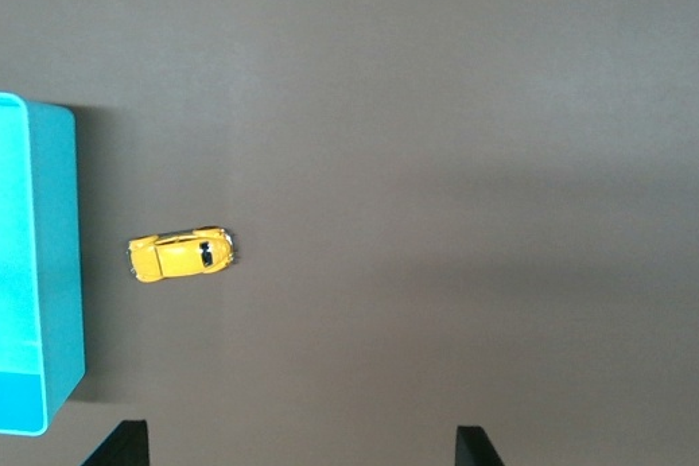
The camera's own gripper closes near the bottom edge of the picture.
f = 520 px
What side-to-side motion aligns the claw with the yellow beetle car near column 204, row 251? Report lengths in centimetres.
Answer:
Roughly 12.6 centimetres left for the yellow beetle car near column 204, row 251.
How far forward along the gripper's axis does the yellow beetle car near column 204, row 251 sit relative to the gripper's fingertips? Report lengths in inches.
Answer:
Still 15.0 inches.
